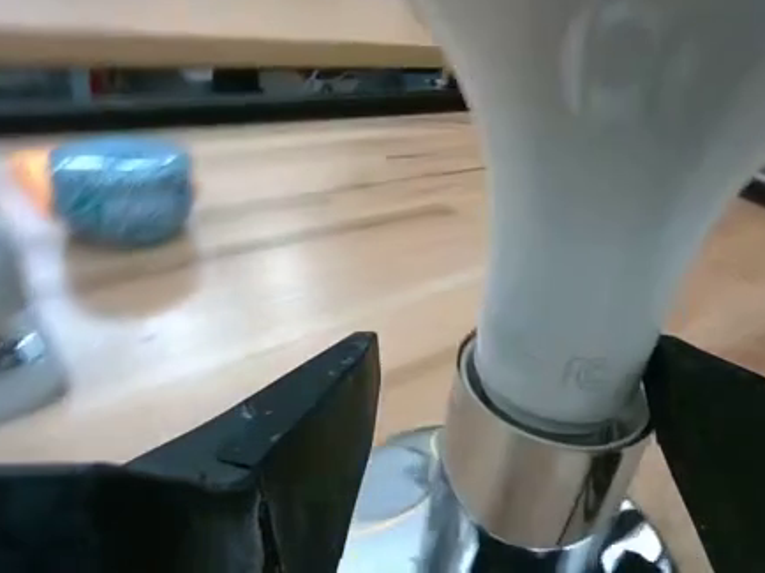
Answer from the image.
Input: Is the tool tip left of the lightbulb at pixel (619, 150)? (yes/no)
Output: Yes.
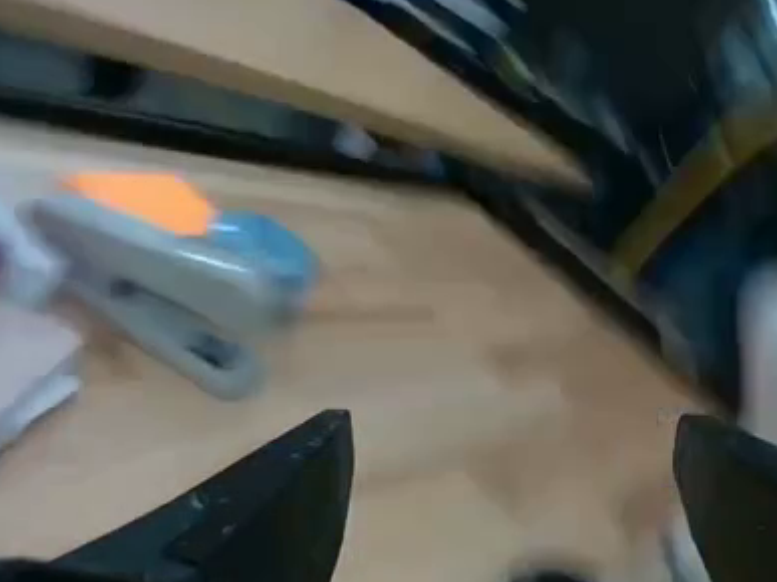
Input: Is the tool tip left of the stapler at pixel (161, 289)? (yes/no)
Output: No.
